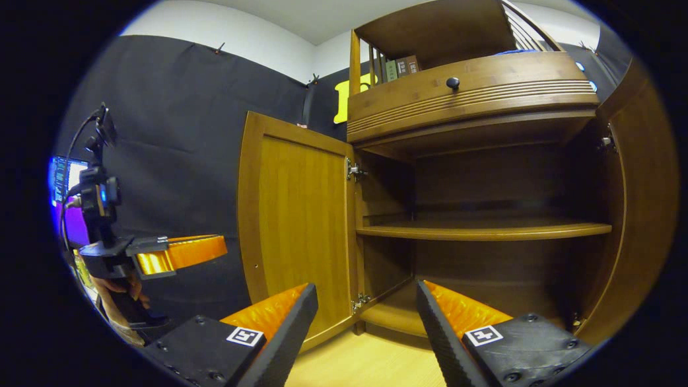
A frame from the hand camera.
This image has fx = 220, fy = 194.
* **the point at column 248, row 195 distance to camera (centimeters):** 30.9
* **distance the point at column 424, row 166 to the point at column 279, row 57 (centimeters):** 175.2
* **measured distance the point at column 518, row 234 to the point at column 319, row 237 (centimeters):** 36.9
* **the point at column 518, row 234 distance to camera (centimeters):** 24.3
